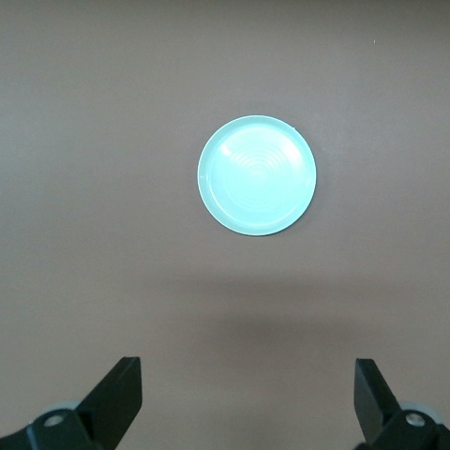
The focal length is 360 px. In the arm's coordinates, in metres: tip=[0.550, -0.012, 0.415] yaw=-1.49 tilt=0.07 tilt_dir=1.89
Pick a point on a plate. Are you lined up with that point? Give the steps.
Plate: pixel (257, 172)
Where the gripper would land: (285, 239)
Error right in the picture: about -0.041 m
Error up in the picture: about 0.108 m
Picture right, in the arm's axes = (cos(yaw), sin(yaw)) = (cos(-1.49), sin(-1.49)) = (0.081, -0.997)
Picture up, in the arm's axes = (-sin(yaw), cos(yaw)) = (0.997, 0.081)
Move = error right * picture right + error up * picture up = -0.041 * (0.081, -0.997) + 0.108 * (0.997, 0.081) = (0.104, 0.050) m
Target = tip + move = (0.550, -0.012) + (0.104, 0.050) = (0.654, 0.038) m
Length of the move = sqrt(0.104^2 + 0.050^2) = 0.115 m
Lined up (within 0.02 m)? 0.115 >= 0.02, so no
